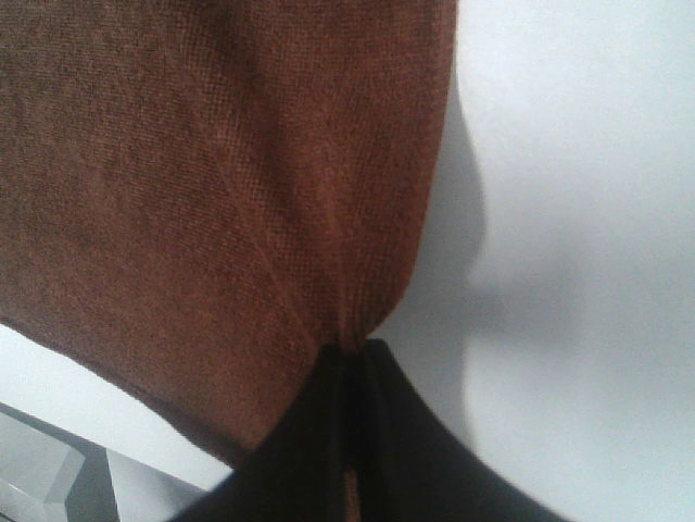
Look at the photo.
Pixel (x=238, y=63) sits 13.5 cm from the camera.
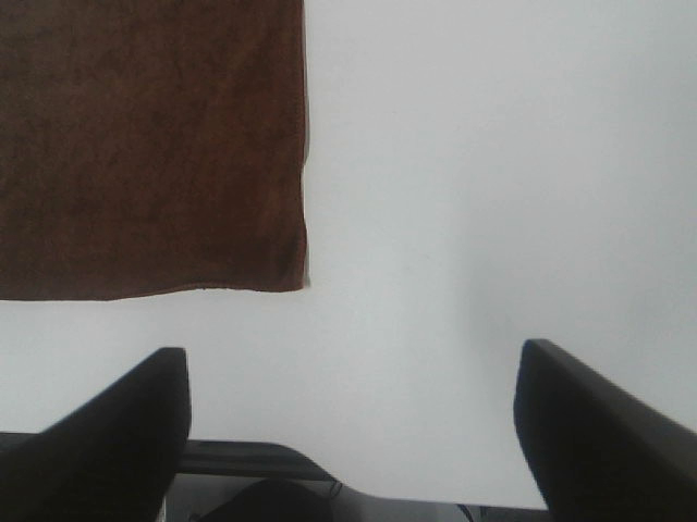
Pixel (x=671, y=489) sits 6.8 cm from the camera.
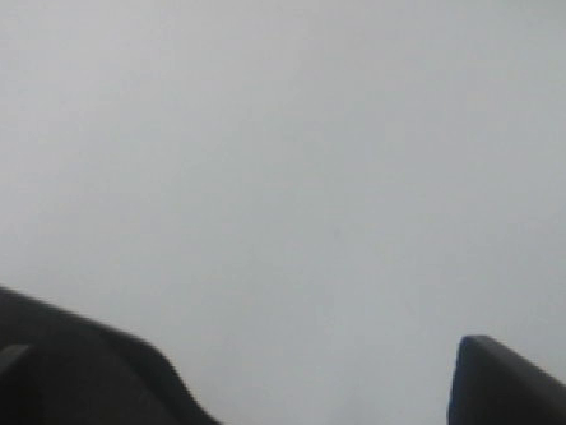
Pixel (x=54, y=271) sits 34.5 cm from the camera.
